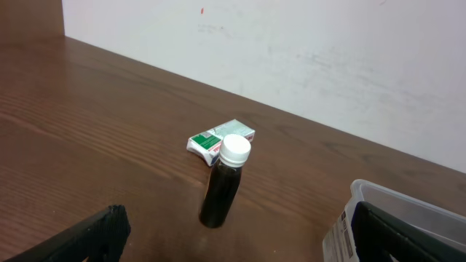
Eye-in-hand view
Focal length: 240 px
**Grasp planning: width of the dark bottle?**
approx. 0.032 metres

**the depth at the dark bottle?**
approx. 0.231 metres

